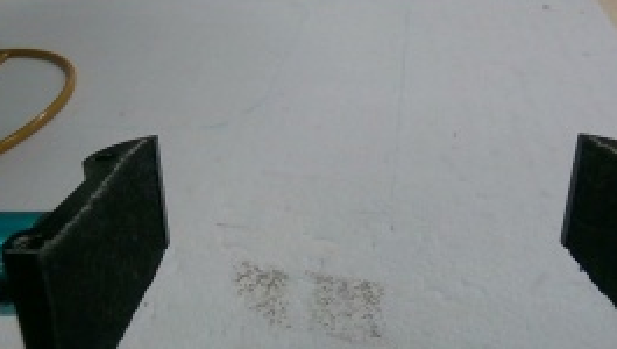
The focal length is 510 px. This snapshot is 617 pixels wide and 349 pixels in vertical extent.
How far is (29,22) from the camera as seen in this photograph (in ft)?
1.359

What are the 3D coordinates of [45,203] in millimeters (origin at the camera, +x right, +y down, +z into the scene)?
(-115, 12, 222)

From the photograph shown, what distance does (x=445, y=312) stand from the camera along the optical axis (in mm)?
162

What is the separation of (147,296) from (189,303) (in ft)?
0.052

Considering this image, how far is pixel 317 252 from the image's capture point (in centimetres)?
18.7

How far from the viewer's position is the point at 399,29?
33.4 centimetres

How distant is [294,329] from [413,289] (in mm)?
41

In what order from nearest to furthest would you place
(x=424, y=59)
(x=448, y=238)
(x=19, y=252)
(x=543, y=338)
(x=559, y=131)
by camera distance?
(x=19, y=252), (x=543, y=338), (x=448, y=238), (x=559, y=131), (x=424, y=59)

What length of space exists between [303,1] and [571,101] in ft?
0.733

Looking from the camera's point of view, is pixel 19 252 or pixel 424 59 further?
pixel 424 59

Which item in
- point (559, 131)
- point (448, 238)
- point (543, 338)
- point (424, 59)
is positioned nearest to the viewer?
point (543, 338)

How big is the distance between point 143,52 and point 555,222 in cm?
27.6

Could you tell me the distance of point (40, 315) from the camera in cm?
6.5

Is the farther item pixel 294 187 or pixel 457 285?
pixel 294 187

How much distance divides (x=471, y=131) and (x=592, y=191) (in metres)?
0.147

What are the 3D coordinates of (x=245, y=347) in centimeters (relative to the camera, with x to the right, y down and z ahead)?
(-1.9, 5.3, 16.0)

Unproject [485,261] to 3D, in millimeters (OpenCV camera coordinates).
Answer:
(61, 30, 176)

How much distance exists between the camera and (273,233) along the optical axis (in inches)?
7.75

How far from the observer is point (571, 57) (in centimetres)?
28.5

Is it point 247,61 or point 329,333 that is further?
point 247,61

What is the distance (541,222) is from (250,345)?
0.113 meters

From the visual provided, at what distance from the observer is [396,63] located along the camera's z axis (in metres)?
0.294

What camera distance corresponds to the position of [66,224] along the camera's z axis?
70 mm
